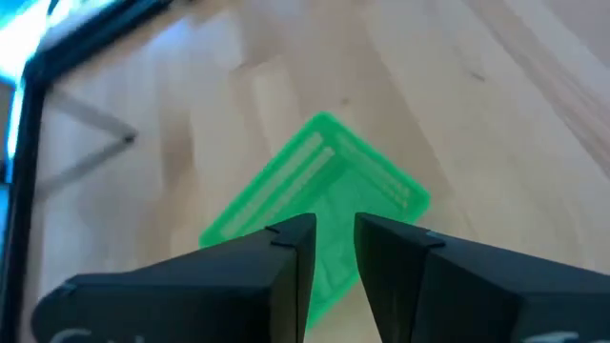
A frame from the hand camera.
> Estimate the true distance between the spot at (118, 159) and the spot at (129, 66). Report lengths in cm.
17.7 centimeters
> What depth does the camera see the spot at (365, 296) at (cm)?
24.8 centimeters
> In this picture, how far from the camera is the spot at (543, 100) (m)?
0.249 meters
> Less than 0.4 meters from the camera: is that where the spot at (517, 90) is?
Yes
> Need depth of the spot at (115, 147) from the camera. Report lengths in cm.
44.0 centimeters
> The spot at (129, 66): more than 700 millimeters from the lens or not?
No
